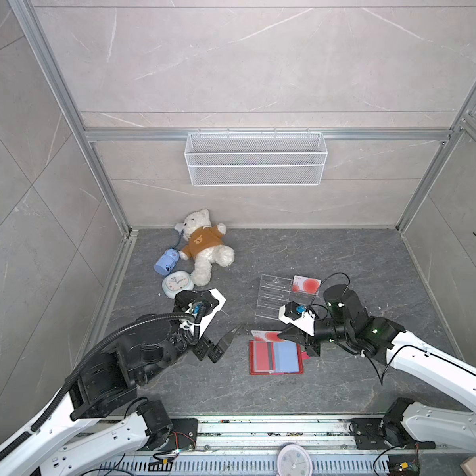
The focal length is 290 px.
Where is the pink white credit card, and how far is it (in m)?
(300, 284), 0.937 m
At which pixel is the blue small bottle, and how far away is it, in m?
(165, 265), 1.046 m
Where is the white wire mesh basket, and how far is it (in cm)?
(231, 162), 90.2 cm
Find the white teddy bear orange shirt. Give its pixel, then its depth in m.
(203, 242), 1.072 m
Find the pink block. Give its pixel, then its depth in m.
(470, 467), 0.687 m
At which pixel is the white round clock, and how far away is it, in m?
(293, 459), 0.697 m
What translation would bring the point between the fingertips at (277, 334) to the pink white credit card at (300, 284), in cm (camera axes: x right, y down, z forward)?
9.1, -10.8, 19.6
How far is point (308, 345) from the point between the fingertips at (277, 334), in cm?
11.2
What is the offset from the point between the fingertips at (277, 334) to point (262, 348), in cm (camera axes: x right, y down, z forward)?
-3.4, 8.6, 15.8
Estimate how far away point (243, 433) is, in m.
0.76
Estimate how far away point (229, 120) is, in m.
0.92
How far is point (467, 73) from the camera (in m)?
0.84
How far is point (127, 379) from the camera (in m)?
0.45
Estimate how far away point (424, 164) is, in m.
1.04
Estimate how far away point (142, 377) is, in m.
0.46
